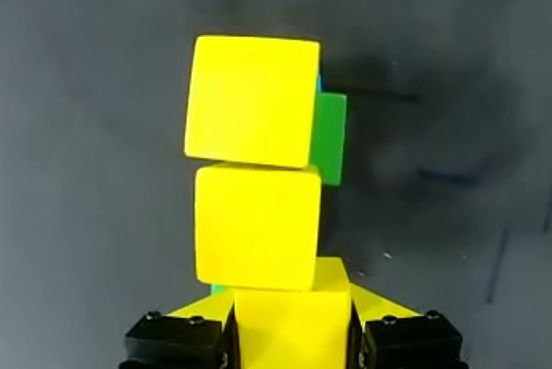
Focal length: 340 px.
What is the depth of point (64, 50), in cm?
16.5
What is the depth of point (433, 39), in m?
0.159
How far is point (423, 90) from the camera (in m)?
0.161
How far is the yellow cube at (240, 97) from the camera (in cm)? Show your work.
Physical span ≈ 3.0 cm
Opposite edges: (190, 93), (313, 105)
Span in the image = √((313 - 190)² + (105 - 93)²) = 124 px
Depth = focal length · physical span / span in the image = 340 · 3.0 / 124 = 8.2 cm
